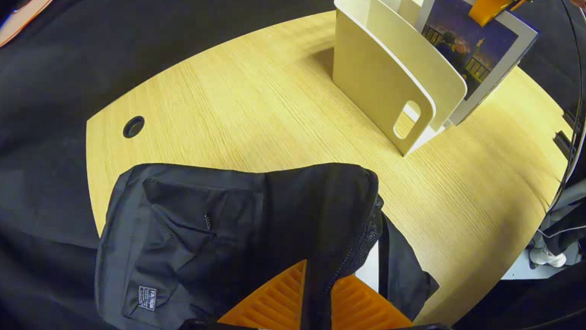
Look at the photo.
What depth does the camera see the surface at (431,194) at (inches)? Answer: 13.9 inches
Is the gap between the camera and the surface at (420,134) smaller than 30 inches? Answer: yes
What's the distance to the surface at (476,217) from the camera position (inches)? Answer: 12.8 inches
